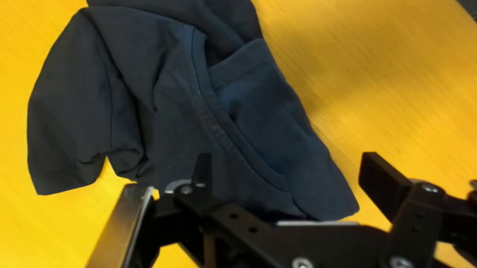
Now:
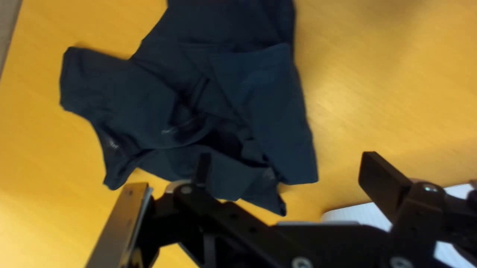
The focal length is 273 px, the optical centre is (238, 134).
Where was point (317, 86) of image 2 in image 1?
hidden
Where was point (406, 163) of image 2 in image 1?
hidden
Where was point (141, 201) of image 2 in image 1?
on the gripper
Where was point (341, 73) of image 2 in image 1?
hidden
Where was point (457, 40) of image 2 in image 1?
[378, 115]
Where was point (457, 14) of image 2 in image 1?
[383, 87]
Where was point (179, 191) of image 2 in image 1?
on the gripper
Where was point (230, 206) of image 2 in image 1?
on the gripper
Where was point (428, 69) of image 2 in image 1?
[345, 139]
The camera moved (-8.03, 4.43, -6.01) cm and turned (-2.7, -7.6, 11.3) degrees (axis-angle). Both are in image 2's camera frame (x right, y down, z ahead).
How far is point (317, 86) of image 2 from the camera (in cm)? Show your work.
In image 1: hidden, so can't triangulate
Estimated depth ~ 35.0 cm
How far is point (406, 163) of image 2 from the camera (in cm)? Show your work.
In image 1: hidden, so can't triangulate
Estimated depth ~ 35.3 cm
